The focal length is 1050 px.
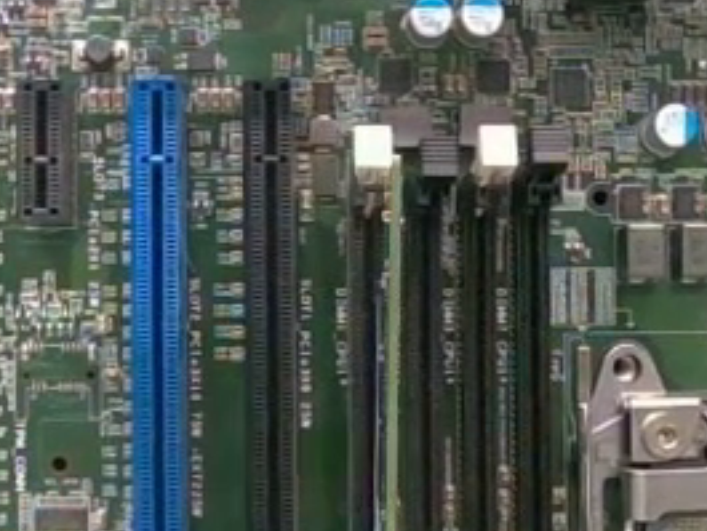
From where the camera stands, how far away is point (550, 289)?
20.2 centimetres

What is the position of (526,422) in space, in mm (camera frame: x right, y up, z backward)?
(33, -30, -198)

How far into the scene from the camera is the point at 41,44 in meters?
0.200

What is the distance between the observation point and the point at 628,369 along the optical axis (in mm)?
201

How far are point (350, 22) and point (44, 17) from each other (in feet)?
0.191

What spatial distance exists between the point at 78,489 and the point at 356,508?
5.2cm

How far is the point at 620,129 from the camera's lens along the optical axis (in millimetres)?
205

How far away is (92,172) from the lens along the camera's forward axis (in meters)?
0.199

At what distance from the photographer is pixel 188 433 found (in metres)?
0.196

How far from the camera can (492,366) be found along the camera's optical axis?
0.199 metres

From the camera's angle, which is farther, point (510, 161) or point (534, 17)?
point (534, 17)

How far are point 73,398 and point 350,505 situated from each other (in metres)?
0.056

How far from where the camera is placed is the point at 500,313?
20.0cm

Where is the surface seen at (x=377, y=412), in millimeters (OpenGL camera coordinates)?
(4, -28, -198)

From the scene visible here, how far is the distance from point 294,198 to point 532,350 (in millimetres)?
53

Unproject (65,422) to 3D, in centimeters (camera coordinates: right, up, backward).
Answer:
(-5.4, -3.0, -19.5)

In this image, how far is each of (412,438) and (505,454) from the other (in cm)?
1.8

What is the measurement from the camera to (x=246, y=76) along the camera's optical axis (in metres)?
0.202

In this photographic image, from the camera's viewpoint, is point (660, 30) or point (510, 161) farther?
point (660, 30)
